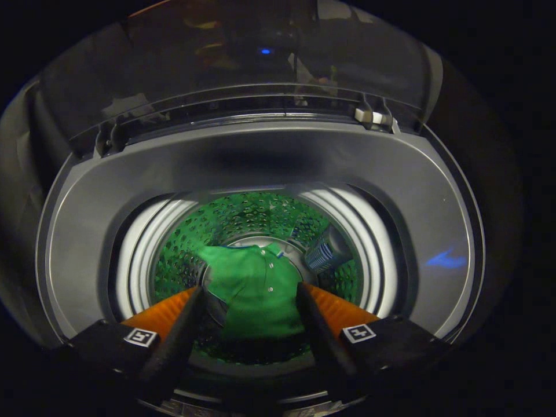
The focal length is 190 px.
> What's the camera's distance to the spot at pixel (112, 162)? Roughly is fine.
9cm
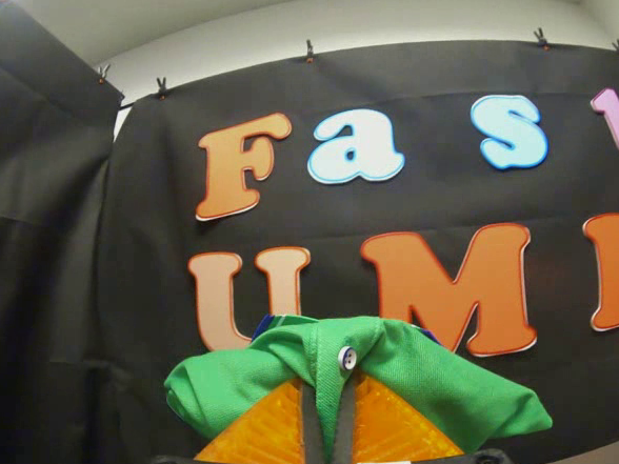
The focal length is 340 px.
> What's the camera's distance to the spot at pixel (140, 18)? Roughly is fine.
187cm
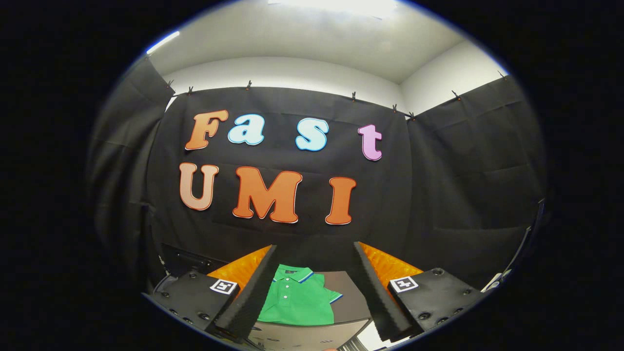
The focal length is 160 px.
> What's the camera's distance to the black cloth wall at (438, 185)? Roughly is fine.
86cm
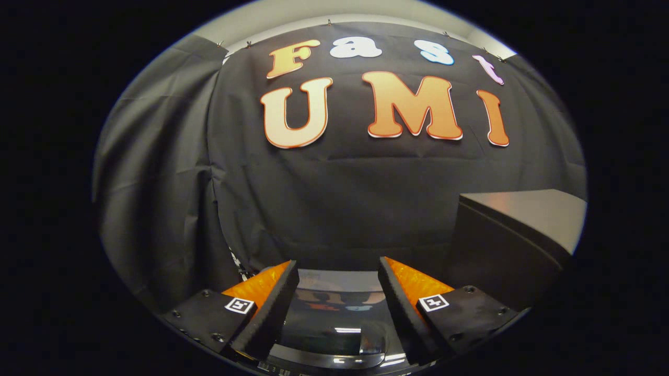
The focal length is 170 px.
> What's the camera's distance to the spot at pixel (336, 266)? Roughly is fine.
44cm
